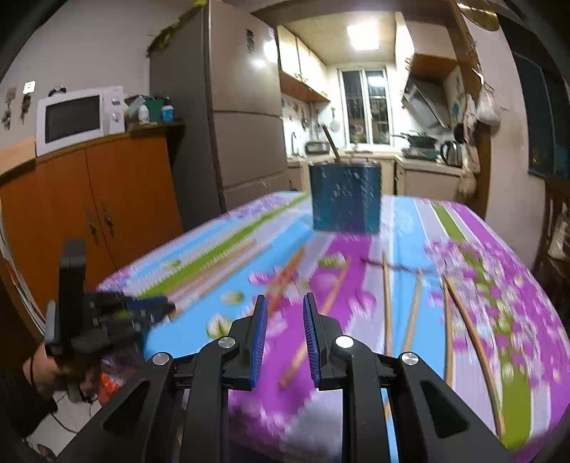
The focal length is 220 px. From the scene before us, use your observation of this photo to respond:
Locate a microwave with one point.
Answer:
(80,119)

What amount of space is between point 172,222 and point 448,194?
5.801 ft

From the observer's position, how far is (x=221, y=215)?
976 mm

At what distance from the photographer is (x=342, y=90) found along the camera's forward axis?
2.77 m

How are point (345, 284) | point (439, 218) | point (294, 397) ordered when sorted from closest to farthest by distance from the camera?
point (294, 397) → point (345, 284) → point (439, 218)

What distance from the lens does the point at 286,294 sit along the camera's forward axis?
0.896 ft

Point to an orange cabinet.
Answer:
(89,199)

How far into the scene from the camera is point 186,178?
1008 millimetres

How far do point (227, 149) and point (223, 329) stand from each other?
848 mm

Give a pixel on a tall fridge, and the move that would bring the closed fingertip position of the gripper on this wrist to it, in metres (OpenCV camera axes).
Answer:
(232, 118), offset (-0.234, -0.596, 0.723)

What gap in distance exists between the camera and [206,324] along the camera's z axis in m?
0.23

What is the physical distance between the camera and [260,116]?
1.02 m

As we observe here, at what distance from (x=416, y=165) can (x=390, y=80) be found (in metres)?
2.34

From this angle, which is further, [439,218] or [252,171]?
[252,171]

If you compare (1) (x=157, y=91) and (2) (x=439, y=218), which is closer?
(2) (x=439, y=218)

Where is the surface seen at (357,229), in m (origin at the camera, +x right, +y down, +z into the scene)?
(0.145, -0.026, 0.419)

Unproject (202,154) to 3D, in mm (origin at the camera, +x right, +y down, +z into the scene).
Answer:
(-371, -403, 891)

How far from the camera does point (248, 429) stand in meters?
0.12

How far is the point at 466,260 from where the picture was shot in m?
0.27

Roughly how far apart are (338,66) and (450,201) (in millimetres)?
2868
